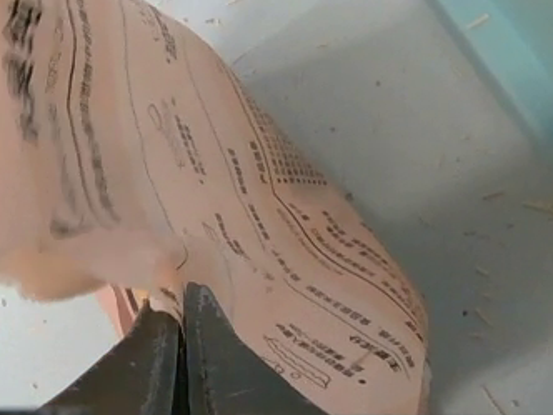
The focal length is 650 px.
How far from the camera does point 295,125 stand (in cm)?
34.1

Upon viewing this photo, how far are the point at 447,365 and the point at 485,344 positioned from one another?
1.8cm

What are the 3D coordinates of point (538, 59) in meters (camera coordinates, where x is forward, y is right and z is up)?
(0.208, 0.078, 0.044)

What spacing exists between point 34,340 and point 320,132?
200 millimetres

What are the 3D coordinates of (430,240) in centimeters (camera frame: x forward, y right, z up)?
(30.0, 6.7, -1.5)

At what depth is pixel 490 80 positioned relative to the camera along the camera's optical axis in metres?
0.218

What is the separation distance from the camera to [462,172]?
304mm

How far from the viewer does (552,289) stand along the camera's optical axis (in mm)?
277

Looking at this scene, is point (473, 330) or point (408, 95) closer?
point (473, 330)

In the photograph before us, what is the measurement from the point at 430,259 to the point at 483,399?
62mm

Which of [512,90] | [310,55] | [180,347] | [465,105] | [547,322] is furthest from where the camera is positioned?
[310,55]

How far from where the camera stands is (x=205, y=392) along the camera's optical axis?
0.085 meters

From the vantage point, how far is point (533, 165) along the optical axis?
29.4 centimetres

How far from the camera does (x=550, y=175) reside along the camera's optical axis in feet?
0.954

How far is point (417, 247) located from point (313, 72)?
108 mm

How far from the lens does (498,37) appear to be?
0.709 feet

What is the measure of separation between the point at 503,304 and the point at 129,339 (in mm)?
212

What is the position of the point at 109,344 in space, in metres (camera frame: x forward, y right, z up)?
(0.344, -0.091, -0.074)

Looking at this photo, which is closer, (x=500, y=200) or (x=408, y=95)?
(x=500, y=200)

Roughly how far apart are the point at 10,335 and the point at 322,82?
23.0 cm

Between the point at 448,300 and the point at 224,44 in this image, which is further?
the point at 224,44

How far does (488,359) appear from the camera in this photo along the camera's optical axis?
27.7 cm

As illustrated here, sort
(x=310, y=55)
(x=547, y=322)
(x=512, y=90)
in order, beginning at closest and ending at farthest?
(x=512, y=90), (x=547, y=322), (x=310, y=55)
